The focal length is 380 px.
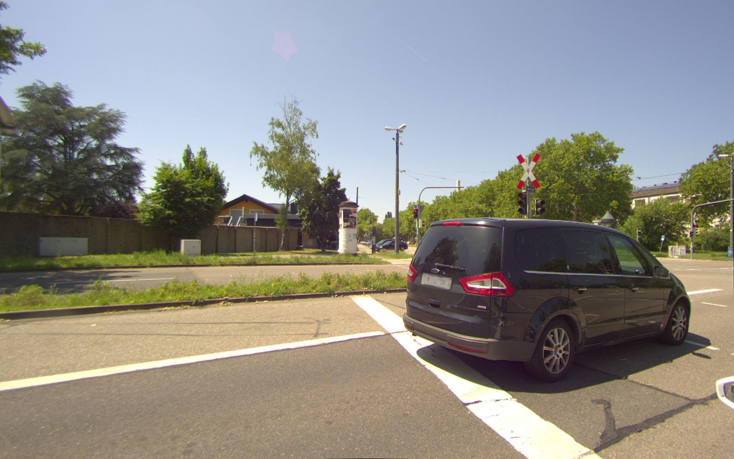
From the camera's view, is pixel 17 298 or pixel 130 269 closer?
pixel 17 298

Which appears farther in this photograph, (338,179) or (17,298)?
(338,179)

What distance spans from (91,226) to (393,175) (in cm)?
2199

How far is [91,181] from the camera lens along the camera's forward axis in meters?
43.1

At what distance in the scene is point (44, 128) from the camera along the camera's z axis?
4180 centimetres

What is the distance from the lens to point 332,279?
9.67 m

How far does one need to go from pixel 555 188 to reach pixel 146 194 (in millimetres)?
46732

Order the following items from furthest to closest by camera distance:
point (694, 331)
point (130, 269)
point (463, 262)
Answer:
point (130, 269)
point (694, 331)
point (463, 262)

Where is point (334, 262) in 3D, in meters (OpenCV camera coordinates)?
(-1.68, 1.38, 17.73)

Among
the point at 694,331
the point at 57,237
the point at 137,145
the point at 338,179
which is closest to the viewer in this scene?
the point at 694,331

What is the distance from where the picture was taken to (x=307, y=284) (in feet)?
30.3

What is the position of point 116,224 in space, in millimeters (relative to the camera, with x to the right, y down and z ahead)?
(-16920, -519, 25178)

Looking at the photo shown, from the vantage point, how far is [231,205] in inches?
2189

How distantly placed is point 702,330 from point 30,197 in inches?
2525

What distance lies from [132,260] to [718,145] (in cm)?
6058

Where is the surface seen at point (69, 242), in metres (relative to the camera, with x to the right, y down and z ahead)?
(-18.65, 0.60, 23.33)

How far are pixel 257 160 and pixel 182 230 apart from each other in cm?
889

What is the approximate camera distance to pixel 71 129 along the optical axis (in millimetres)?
43870

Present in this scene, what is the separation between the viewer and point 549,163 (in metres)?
51.1

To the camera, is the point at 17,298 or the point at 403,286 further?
the point at 17,298

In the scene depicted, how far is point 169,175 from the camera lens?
2552 cm

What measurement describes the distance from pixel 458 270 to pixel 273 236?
1439 inches

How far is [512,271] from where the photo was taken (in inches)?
147
